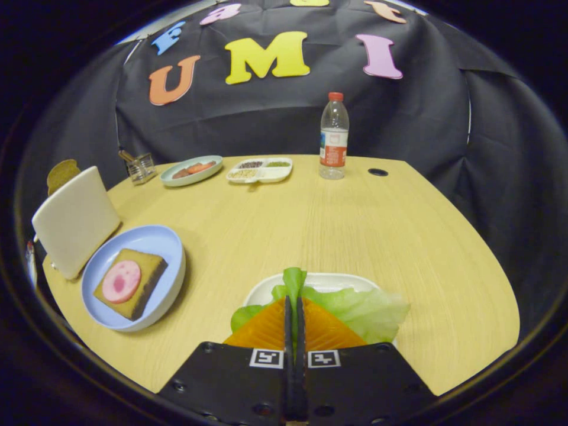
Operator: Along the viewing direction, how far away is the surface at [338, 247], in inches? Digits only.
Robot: 9.7
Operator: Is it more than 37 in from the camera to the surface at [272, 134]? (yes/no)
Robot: no
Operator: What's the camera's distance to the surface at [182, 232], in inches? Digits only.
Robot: 12.3
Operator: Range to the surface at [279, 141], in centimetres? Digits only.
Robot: 74.1
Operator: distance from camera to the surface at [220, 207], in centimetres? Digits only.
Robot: 37.8
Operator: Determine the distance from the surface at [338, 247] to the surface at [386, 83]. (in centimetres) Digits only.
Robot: 77.4
